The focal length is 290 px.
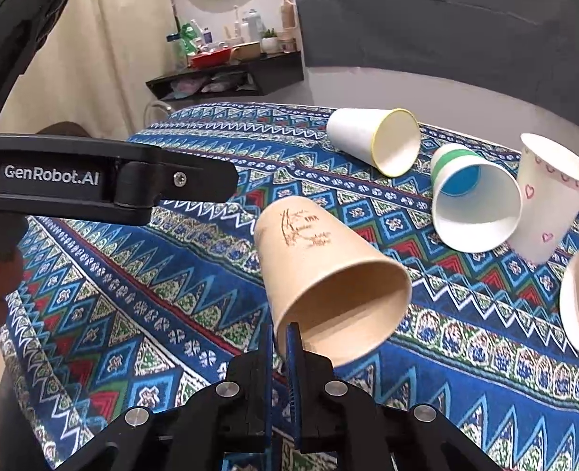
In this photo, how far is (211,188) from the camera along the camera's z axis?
4.66 inches

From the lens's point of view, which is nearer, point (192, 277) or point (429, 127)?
point (192, 277)

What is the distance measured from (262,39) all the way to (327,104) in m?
0.396

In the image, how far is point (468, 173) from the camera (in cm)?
23.2

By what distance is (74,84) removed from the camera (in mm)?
868

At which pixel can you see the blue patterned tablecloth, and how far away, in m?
(485, 371), 0.127 m

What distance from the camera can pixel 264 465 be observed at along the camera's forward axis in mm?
105

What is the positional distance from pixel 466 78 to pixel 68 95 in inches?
60.94

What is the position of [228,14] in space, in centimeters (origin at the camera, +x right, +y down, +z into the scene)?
(-25.4, -101.3, 102.9)

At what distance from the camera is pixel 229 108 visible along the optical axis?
557 mm

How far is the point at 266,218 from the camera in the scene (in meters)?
0.167

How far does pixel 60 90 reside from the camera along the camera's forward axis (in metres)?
0.830

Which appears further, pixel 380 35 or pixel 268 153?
pixel 380 35

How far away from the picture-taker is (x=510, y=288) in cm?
16.8

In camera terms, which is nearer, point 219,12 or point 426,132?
point 426,132

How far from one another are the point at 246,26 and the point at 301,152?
3.528 ft

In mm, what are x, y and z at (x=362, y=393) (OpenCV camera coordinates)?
(22, 45, 73)

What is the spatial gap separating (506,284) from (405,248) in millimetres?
87
